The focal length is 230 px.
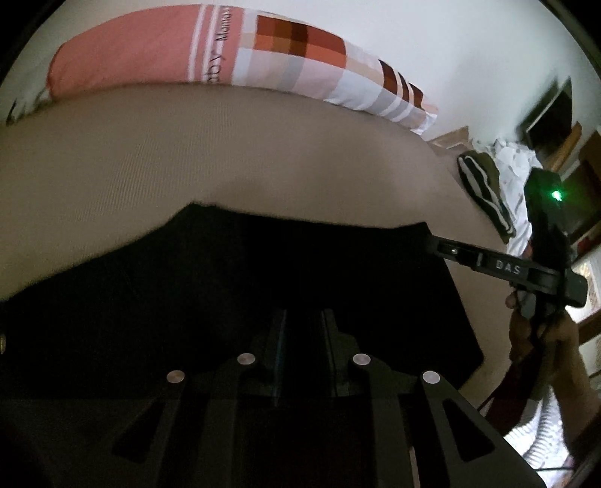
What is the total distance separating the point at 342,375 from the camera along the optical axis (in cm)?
7.5

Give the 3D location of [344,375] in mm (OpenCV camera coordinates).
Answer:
(16, 44, 75)

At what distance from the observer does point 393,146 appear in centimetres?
41.5

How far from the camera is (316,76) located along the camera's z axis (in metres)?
0.323

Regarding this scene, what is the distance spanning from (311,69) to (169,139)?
273mm

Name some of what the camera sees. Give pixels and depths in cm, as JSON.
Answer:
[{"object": "black folded pants", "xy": [263, 285], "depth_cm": 16.7}, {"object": "beige woven bed cover", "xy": [233, 158], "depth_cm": 22.7}]

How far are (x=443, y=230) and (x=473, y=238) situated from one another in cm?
12.8

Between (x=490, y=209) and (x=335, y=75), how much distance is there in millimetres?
659

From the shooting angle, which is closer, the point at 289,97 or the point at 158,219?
the point at 158,219

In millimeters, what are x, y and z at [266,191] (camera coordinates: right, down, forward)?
(-35, -61, 221)

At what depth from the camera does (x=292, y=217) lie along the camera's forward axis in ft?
0.711

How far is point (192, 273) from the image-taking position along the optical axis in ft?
0.483

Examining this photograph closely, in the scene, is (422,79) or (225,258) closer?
(225,258)

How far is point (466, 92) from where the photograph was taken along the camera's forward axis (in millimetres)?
499

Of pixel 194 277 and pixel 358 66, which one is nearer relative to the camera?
pixel 194 277

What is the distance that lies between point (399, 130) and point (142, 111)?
0.570 metres

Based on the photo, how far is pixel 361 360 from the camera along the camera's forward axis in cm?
7.9

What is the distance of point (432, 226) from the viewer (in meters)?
0.320
